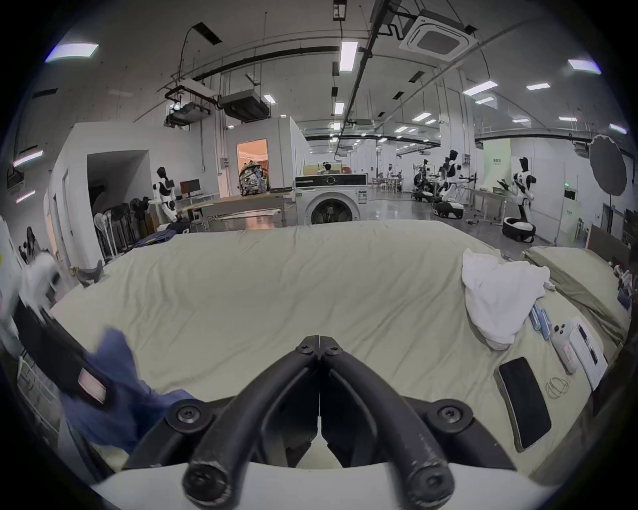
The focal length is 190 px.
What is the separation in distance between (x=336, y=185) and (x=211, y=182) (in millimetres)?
5620

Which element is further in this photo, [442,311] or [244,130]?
[244,130]

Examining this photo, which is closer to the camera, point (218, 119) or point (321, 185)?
point (321, 185)

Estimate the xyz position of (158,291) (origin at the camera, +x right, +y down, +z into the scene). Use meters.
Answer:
(-0.500, 0.112, 0.440)

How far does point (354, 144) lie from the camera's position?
6.564 m

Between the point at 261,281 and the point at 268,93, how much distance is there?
26.903ft

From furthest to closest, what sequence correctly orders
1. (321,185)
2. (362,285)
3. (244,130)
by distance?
(244,130) > (321,185) > (362,285)

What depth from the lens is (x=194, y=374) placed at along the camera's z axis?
0.229 meters

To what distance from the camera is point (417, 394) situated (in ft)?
0.616

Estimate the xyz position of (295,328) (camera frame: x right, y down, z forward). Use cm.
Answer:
(-4.4, 13.8, 33.6)

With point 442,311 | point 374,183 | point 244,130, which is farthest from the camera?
point 374,183

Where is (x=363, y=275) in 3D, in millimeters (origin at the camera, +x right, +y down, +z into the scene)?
(118, 53, 488)

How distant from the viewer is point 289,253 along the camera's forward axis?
2.129ft

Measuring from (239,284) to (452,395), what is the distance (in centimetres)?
52.1

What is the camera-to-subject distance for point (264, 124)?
5.261 meters

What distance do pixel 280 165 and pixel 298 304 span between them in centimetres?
641.6

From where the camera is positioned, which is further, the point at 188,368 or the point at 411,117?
the point at 411,117

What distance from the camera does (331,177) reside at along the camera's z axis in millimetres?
1413

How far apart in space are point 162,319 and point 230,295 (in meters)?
0.193

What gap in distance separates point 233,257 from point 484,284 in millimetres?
786

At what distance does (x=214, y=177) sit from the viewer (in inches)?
205.78

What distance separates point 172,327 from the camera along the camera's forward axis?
0.320 meters

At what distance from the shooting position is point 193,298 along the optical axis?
1.381 feet
